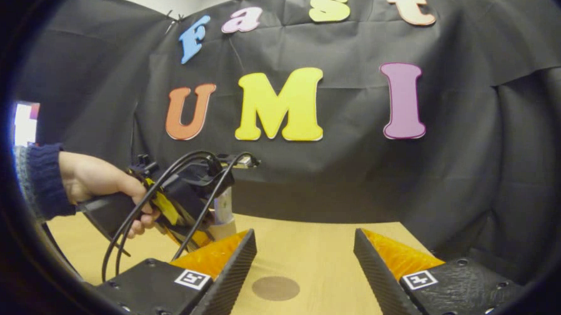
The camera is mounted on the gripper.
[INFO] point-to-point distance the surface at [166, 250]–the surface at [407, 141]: 0.86 meters
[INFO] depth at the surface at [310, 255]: 0.46 meters
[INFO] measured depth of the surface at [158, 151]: 0.95 meters
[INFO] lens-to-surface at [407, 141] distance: 0.56 meters
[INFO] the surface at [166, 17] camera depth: 0.99 meters
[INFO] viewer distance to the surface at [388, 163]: 0.60 meters
